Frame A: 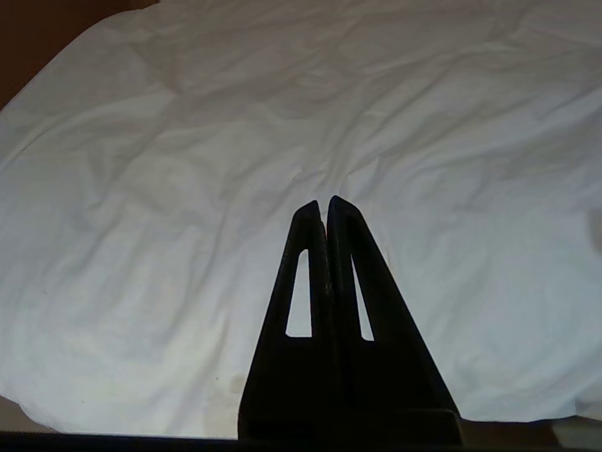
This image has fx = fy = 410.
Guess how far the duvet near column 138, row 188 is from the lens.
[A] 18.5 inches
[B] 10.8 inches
[A] 18.5 inches
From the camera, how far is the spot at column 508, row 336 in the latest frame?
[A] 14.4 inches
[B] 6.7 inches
[A] 14.4 inches
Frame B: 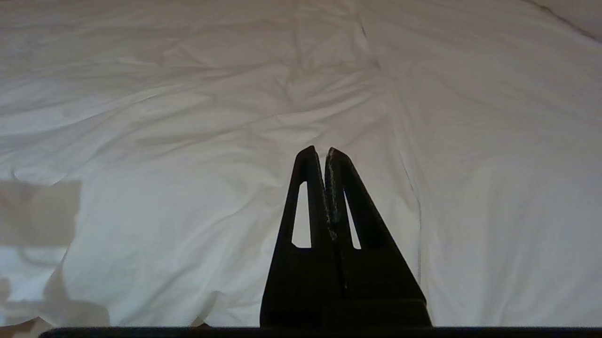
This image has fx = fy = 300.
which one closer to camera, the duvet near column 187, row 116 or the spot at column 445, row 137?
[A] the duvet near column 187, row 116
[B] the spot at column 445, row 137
[B] the spot at column 445, row 137
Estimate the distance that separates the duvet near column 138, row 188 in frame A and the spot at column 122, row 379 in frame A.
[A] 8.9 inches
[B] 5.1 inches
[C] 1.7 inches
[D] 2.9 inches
[A] 8.9 inches
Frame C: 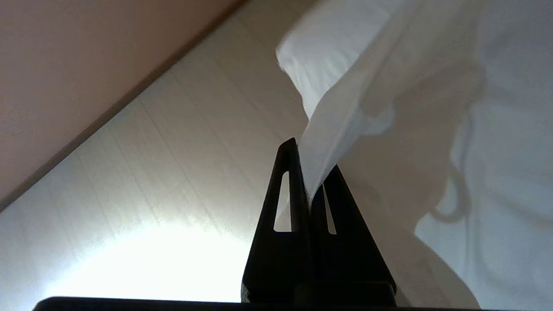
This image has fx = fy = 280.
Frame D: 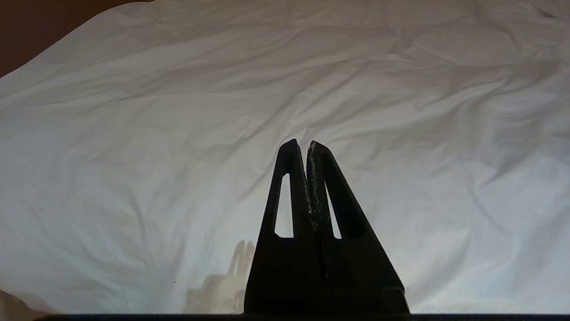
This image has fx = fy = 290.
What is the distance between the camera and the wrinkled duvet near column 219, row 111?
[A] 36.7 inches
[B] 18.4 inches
[B] 18.4 inches
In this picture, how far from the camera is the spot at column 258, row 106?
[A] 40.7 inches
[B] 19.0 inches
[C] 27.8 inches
[B] 19.0 inches
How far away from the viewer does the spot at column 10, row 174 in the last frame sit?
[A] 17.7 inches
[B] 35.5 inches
[A] 17.7 inches
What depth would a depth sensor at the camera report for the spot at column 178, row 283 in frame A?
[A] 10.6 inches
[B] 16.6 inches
[B] 16.6 inches
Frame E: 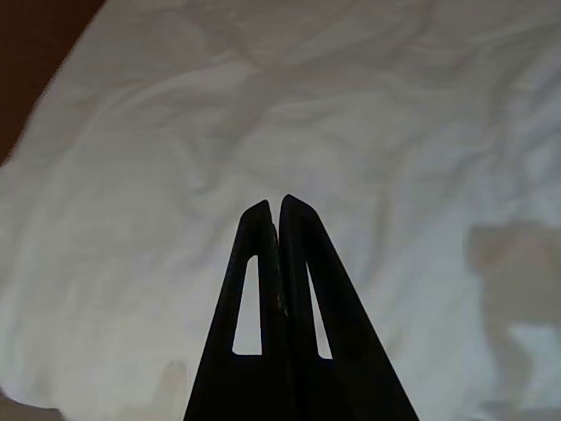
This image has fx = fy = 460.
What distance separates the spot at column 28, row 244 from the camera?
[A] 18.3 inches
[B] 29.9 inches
[A] 18.3 inches
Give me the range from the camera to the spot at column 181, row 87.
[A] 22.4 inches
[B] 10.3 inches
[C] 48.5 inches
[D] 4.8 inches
[A] 22.4 inches
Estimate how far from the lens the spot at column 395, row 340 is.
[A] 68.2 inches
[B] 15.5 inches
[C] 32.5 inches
[B] 15.5 inches
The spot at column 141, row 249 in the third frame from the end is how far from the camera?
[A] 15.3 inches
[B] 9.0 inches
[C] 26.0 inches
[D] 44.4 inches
[D] 44.4 inches
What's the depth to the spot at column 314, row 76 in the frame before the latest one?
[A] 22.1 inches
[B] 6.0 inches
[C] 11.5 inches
[A] 22.1 inches
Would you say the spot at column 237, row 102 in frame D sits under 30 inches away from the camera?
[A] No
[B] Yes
[B] Yes
